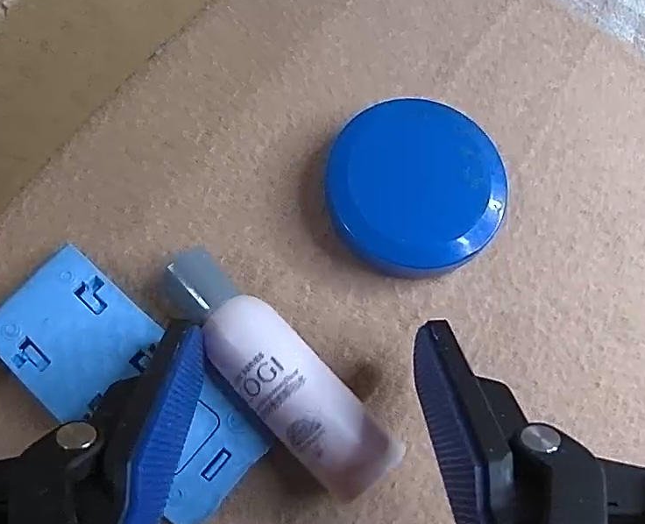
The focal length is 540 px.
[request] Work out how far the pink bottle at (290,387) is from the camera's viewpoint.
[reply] Around 11.9 cm.
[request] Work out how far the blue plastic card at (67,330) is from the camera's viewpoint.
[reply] Around 12.9 cm.
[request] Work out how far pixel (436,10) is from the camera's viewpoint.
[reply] Around 17.2 cm.
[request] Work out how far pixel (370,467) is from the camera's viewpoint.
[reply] Around 11.7 cm.
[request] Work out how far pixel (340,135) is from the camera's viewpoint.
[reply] Around 14.4 cm.
